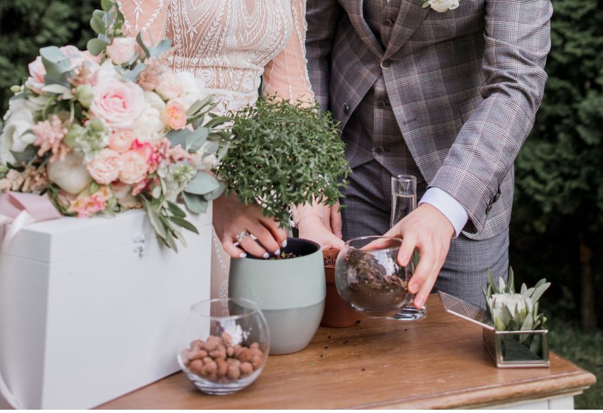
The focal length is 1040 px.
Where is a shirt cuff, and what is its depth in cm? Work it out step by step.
Position in the image: (446, 208)
Edges: (427, 189), (464, 224)
Apparent size = √((464 − 427)² + (224 − 189)²) = 51 px
Actual size ≈ 7.5 cm
Distance from the camera = focal length × actual size / apparent size = 1040 × 7.5 / 51 = 152.9 cm
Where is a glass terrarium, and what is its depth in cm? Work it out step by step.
Position in the image: (503, 339)
Edges: (438, 292), (549, 364)
Apparent size = √((549 − 438)² + (364 − 292)²) = 132 px
Actual size ≈ 17.2 cm
Distance from the camera = focal length × actual size / apparent size = 1040 × 17.2 / 132 = 135.5 cm
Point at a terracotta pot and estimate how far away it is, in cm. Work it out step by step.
Position in the image: (333, 298)
Edges: (326, 250), (341, 326)
Apparent size = √((341 − 326)² + (326 − 250)²) = 77 px
Actual size ≈ 11.1 cm
Distance from the camera = focal length × actual size / apparent size = 1040 × 11.1 / 77 = 149.9 cm
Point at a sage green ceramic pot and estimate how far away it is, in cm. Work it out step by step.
Position in the image: (284, 293)
Edges: (274, 260), (301, 348)
Apparent size = √((301 − 274)² + (348 − 260)²) = 92 px
Actual size ≈ 12.0 cm
Distance from the camera = focal length × actual size / apparent size = 1040 × 12.0 / 92 = 135.7 cm
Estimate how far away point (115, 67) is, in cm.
128.0
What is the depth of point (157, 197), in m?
1.26
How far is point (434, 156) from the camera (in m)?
1.86
